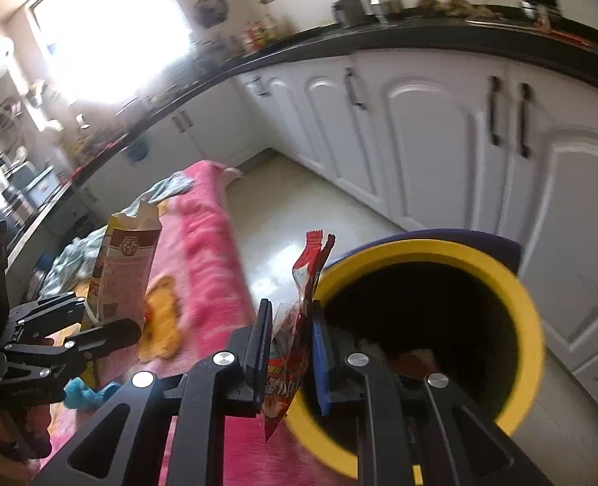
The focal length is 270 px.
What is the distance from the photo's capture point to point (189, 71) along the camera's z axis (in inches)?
64.29

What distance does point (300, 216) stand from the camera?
1.28 m

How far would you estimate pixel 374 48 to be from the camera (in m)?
0.44

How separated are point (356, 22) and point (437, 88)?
802 millimetres

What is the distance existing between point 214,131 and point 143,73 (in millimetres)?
899

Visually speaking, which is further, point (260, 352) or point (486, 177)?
point (486, 177)

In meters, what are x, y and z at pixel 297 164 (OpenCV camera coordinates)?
(-0.005, -0.497, 1.623)

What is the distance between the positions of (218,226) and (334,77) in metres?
0.55

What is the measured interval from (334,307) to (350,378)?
0.23 meters

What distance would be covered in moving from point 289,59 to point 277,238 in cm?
78.5

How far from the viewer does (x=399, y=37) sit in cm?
35.5

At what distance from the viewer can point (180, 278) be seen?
14.13 inches

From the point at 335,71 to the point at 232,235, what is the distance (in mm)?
542

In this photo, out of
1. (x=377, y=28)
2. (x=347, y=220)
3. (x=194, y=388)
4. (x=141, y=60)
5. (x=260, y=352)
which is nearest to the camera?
(x=194, y=388)

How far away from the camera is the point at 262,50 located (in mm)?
1020

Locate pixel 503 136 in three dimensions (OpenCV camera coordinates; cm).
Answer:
(34.7, -17.9, 31.8)

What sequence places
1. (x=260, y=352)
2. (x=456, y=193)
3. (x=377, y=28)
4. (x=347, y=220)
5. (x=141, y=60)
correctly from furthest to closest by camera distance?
(x=141, y=60) > (x=347, y=220) > (x=456, y=193) > (x=377, y=28) > (x=260, y=352)

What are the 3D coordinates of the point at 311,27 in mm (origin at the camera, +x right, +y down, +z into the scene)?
(91, -1348, 1248)

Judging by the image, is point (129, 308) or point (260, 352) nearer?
point (260, 352)

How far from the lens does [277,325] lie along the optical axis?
12.1 centimetres

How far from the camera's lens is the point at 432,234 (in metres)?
0.30

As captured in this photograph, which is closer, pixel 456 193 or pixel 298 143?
pixel 456 193

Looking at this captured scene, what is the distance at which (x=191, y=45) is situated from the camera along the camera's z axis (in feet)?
4.96
